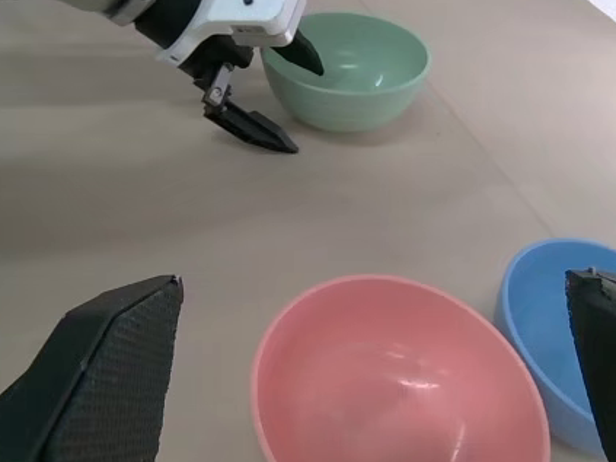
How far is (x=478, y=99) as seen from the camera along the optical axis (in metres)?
0.521

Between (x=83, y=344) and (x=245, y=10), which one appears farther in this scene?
(x=245, y=10)

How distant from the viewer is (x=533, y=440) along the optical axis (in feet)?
0.843

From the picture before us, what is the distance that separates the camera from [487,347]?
0.288 m

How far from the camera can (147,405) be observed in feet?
0.275

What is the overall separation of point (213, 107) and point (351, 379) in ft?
0.667

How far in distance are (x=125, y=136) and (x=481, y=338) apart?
10.39 inches

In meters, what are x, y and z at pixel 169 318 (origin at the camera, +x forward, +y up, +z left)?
(0.097, -0.015, 0.023)

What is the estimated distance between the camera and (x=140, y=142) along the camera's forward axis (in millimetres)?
391

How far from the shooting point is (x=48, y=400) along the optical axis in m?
0.063

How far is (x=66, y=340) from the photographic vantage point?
0.072 m

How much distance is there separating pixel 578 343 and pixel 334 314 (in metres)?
0.200

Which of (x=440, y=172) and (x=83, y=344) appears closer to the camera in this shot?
(x=83, y=344)

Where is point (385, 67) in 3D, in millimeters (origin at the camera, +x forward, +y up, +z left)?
(489, 140, -66)

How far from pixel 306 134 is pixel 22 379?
382mm

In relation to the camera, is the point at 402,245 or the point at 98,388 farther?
the point at 402,245

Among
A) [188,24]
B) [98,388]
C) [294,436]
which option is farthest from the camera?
[188,24]

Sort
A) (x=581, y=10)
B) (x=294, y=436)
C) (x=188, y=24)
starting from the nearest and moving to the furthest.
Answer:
(x=294, y=436), (x=188, y=24), (x=581, y=10)

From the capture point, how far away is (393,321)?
301mm

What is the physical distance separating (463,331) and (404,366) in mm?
37

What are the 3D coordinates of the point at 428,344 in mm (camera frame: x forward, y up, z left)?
(301, -60, -63)

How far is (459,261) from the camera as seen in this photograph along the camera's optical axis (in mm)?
380
